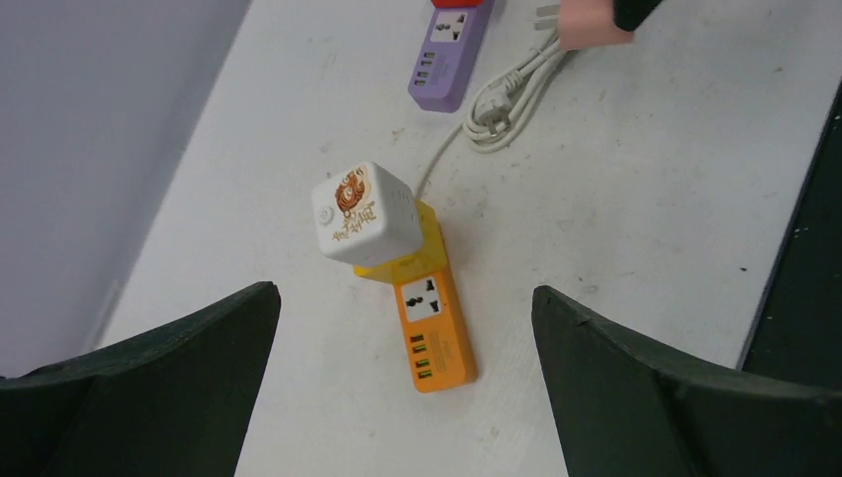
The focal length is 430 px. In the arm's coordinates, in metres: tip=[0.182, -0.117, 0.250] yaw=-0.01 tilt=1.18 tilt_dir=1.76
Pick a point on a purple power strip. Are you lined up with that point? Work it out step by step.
Purple power strip: pixel (446, 62)
Going straight down, the gripper lands at: (540, 329)
Gap right in the picture ~ -0.069 m
Gap up in the picture ~ 0.261 m
Picture right, in the arm's axes = (cos(yaw), sin(yaw)) = (cos(-0.01), sin(-0.01)) = (1.000, -0.010)
Picture up, in the arm's axes = (-sin(yaw), cos(yaw)) = (0.010, 1.000)
Move = gap right * picture right + gap up * picture up = -0.069 * (1.000, -0.010) + 0.261 * (0.010, 1.000) = (-0.066, 0.262) m
Goal = tip + move = (0.182, -0.117) + (-0.066, 0.262) = (0.116, 0.145) m
Distance to move = sqrt((-0.066)**2 + 0.262**2) = 0.270 m
Lined up (within 0.02 m)? 0.270 >= 0.02, so no
